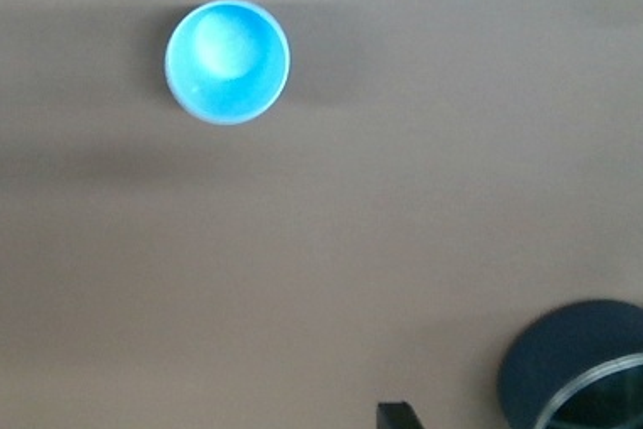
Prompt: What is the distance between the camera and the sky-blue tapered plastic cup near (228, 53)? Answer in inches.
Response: Somewhere near 18.4 inches.

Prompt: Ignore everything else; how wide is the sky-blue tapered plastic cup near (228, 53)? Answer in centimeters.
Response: About 8.5 centimeters, judging by the image.

